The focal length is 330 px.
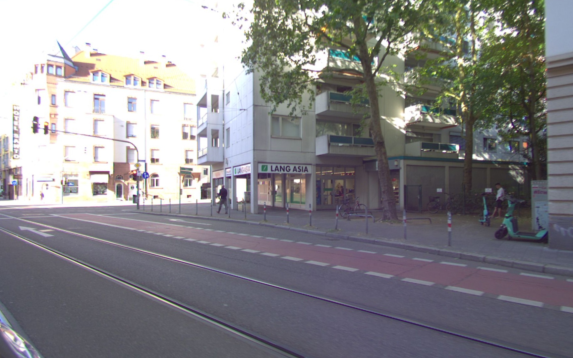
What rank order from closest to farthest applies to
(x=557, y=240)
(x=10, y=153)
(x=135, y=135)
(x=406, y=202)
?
(x=557, y=240) < (x=406, y=202) < (x=135, y=135) < (x=10, y=153)

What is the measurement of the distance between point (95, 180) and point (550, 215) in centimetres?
4769

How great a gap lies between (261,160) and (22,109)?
46.4 m

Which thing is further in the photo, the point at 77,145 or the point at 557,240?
the point at 77,145

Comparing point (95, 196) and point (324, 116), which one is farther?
point (95, 196)

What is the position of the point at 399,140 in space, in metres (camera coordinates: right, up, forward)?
(8.89, 2.93, 25.92)

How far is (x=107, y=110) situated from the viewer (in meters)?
45.8

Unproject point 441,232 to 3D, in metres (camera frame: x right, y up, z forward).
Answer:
(5.23, -1.75, 11.11)

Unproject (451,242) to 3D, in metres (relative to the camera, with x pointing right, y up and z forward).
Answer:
(4.60, -1.74, 9.19)

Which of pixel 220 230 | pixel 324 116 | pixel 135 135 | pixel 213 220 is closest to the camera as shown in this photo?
pixel 220 230

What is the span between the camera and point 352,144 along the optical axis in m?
22.1

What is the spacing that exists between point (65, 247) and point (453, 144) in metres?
26.3

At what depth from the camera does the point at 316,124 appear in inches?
904

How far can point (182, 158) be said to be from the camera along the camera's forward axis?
161 ft

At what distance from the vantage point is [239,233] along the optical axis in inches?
480

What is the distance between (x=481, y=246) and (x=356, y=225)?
573cm

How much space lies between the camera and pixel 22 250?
8221mm

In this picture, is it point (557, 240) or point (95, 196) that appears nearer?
point (557, 240)

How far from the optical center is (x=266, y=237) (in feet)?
35.9

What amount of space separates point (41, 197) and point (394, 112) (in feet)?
137

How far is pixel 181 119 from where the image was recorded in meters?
49.9

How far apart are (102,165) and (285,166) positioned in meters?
33.7

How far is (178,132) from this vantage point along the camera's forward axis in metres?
48.9
